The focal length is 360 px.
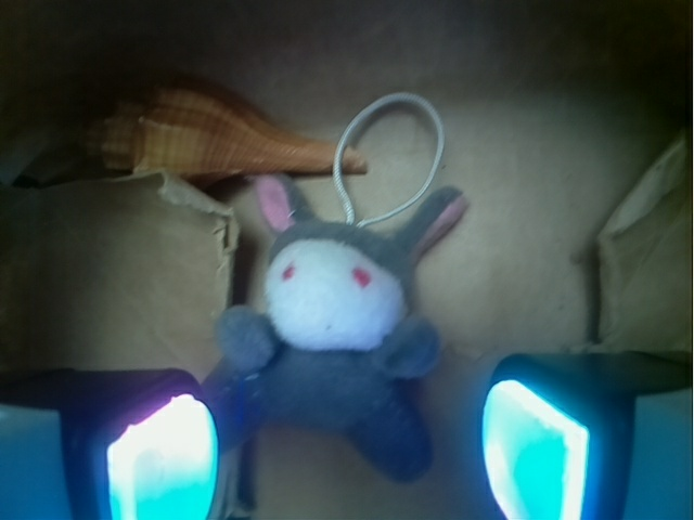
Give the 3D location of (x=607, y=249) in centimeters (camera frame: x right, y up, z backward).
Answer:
(7.4, 0.4, -9.1)

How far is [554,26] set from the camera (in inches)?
3.51

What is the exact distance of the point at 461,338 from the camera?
0.327 feet

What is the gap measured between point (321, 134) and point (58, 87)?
80mm

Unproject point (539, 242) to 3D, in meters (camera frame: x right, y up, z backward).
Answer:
(0.060, 0.006, -0.100)

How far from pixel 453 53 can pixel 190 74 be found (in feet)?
0.253

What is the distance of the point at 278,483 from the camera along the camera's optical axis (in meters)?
0.101

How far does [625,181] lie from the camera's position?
3.90 inches

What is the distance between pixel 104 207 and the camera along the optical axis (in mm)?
121

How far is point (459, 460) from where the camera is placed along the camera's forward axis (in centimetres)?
9.4

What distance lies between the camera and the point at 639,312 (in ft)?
0.292

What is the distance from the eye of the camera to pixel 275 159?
0.362 ft

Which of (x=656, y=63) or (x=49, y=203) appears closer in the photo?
(x=656, y=63)

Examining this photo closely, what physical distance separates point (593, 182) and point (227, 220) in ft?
0.353

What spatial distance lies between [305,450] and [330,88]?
0.355 feet

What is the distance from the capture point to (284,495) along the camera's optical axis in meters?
0.100

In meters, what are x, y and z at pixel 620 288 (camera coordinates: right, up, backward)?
(0.078, -0.006, -0.090)

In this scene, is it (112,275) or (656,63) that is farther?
(112,275)

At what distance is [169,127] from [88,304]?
0.071m

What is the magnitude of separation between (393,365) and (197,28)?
101 mm
